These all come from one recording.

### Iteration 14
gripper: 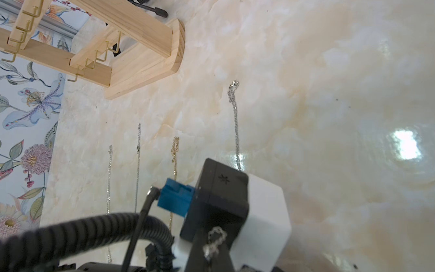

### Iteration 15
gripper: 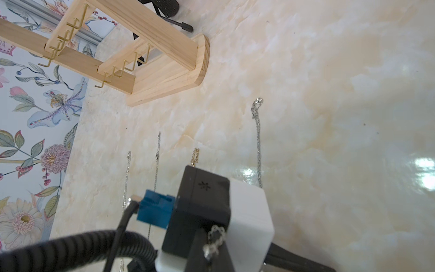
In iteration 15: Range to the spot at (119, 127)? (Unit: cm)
50.7cm
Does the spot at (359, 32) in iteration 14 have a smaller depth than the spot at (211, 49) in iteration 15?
Yes
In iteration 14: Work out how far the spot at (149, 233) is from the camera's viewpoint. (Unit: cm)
9.4cm
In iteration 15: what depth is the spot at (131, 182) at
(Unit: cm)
41.6cm
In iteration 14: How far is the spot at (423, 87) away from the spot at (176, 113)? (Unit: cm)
26.0cm
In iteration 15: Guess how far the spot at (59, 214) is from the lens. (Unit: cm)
64.6cm
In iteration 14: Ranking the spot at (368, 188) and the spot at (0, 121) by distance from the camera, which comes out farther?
The spot at (0, 121)
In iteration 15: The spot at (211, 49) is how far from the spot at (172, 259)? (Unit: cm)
30.5cm
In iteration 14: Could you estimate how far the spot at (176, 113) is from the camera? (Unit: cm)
31.7cm
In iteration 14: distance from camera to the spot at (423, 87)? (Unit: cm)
15.4cm
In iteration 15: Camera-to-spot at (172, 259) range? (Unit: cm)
9.6cm
